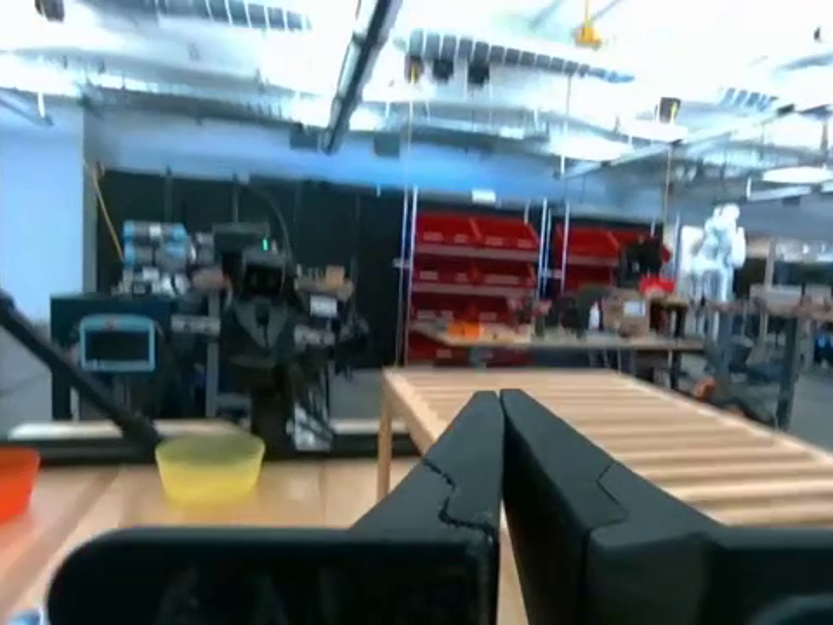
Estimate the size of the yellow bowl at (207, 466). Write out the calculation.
Physical span ≈ 10.1 cm
Edge pixels: (161, 473), (259, 466)
Apparent span = √((259 - 161)² + (473 - 466)²) = 98 px
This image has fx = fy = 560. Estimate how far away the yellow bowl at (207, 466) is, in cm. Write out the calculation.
Depth = focal length × physical span / apparent span = 560 × 10.1 / 98 = 57.7 cm
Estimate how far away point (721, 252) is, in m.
3.979
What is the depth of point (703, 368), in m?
3.958
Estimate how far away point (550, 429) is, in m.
0.085
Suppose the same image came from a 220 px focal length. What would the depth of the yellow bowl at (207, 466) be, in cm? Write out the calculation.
Depth = focal length × physical span / apparent span = 220 × 10.1 / 98 = 22.7 cm
